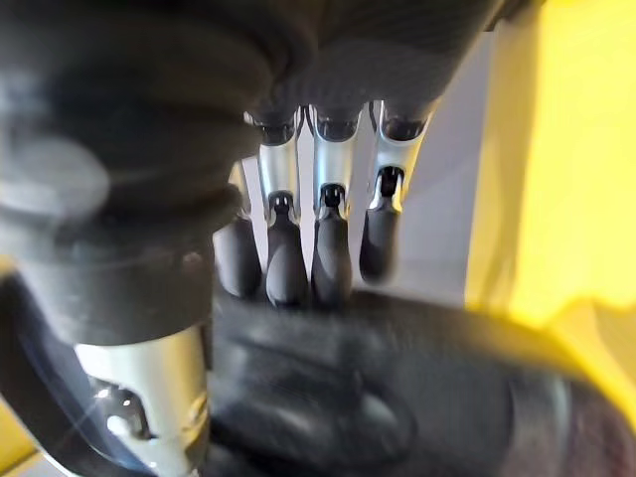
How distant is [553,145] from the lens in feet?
0.646

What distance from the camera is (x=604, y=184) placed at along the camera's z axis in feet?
0.519

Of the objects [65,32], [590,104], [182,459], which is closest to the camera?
[65,32]

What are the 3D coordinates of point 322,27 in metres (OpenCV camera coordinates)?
(0.002, -0.037, 0.049)

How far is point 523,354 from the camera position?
0.362 ft

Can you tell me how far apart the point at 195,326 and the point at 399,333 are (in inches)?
3.03

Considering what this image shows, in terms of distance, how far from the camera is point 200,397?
74 mm

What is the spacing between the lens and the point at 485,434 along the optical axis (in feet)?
0.319

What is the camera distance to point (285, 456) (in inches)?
4.51

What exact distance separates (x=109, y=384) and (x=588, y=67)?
26.2cm

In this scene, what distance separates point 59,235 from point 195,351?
0.117ft

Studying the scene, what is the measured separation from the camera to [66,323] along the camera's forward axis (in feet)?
0.176

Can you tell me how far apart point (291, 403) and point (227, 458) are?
3.3cm

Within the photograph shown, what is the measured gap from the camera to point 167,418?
2.74 inches

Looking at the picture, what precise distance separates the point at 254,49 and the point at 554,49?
243 mm

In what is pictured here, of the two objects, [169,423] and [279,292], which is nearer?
[169,423]

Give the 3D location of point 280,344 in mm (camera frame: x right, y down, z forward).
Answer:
(-11, 38, 118)

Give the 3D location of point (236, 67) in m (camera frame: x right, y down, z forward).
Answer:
(-0.011, -0.028, 0.046)

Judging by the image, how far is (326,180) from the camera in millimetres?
127

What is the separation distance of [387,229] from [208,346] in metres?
0.082

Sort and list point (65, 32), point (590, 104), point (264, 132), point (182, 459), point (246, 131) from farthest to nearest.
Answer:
point (590, 104) → point (264, 132) → point (182, 459) → point (246, 131) → point (65, 32)

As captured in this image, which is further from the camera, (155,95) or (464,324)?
(464,324)

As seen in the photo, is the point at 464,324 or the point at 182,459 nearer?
the point at 182,459
